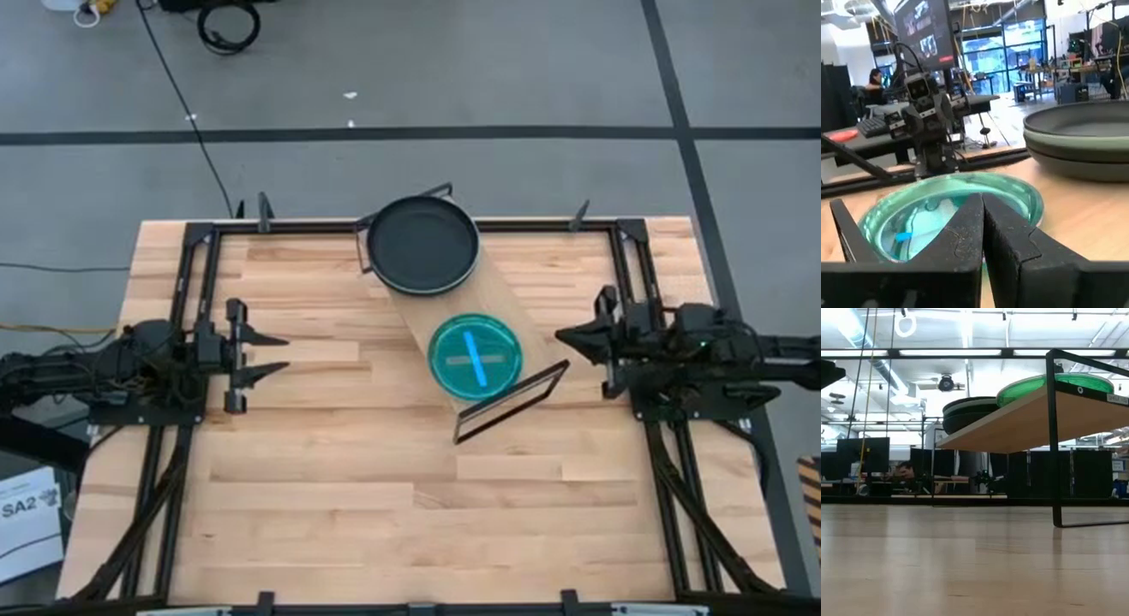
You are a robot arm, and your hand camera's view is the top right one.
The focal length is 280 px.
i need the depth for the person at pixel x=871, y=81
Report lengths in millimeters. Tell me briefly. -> From the viewpoint of this photo, the person at pixel x=871, y=81 is 4928 mm away.
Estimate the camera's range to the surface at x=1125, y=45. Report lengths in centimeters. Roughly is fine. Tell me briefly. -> The surface at x=1125, y=45 is at a depth of 467 cm.
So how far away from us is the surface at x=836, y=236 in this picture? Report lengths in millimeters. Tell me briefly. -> The surface at x=836, y=236 has a depth from the camera of 538 mm.
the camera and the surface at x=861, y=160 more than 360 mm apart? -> yes
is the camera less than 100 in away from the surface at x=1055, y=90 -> no
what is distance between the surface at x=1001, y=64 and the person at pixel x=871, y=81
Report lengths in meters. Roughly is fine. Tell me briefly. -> distance from the surface at x=1001, y=64 to the person at pixel x=871, y=81 is roughly 2.49 m
